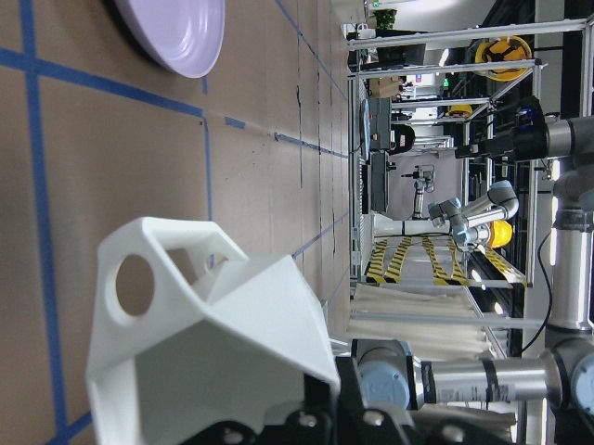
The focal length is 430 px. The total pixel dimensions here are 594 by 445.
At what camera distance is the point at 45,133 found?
0.265 metres

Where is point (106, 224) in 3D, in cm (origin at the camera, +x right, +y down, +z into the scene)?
(-14.6, 0.2, 32.2)

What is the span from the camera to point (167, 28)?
15.59 inches

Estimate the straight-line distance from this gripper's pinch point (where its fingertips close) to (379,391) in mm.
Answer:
803

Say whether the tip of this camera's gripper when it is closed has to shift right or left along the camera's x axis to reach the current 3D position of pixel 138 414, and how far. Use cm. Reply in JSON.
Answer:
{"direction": "left", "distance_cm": 7.0}

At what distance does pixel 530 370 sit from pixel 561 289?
204mm

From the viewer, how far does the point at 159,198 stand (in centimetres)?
39.3

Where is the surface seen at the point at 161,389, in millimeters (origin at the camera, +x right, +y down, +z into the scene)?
(-54, 65, 167)

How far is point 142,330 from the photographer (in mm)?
125

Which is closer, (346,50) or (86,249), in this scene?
(86,249)

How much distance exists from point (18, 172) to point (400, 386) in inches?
32.28

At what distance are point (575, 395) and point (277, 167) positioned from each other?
712mm

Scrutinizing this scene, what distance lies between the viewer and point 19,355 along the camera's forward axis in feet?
0.813

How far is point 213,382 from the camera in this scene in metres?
0.179

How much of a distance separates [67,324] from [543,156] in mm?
884

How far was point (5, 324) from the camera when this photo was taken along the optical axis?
0.781 ft

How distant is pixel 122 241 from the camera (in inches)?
5.63

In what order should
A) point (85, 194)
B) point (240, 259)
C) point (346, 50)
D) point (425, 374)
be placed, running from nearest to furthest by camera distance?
point (240, 259) < point (85, 194) < point (425, 374) < point (346, 50)

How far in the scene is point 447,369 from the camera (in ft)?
2.969

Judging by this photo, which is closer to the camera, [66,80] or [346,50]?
[66,80]

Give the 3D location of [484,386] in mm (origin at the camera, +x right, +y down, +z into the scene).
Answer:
(376, 336, 875)

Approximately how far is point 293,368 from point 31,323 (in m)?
0.177

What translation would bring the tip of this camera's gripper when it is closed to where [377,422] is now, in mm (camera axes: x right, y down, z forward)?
(8, -7, -49)

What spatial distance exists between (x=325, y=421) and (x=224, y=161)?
0.455m

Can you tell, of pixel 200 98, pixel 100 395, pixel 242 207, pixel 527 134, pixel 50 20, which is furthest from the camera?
pixel 527 134

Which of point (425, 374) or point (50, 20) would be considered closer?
point (50, 20)

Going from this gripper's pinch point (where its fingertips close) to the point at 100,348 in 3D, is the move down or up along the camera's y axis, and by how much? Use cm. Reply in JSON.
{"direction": "up", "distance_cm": 2.1}
